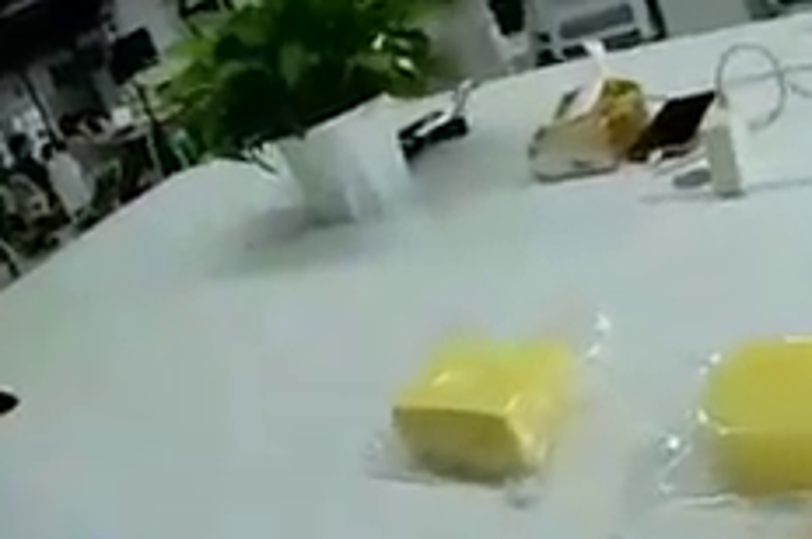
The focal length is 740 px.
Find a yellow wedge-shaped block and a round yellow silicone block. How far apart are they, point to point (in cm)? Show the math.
Yellow wedge-shaped block: pixel (481, 414), depth: about 38.4 cm
Round yellow silicone block: pixel (785, 397), depth: about 30.1 cm
Gap across the image: about 13.6 cm
Depth gap = 38.4 - 30.1 = 8.3 cm
Total distance = sqrt(gap across the image^2 + depth gap^2) = sqrt(13.6^2 + 8.3^2) = 15.9 cm
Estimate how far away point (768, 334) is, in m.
0.41
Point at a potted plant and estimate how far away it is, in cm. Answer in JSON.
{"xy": [295, 71], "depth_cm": 77.6}
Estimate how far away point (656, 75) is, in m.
1.02
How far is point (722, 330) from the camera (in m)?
0.43
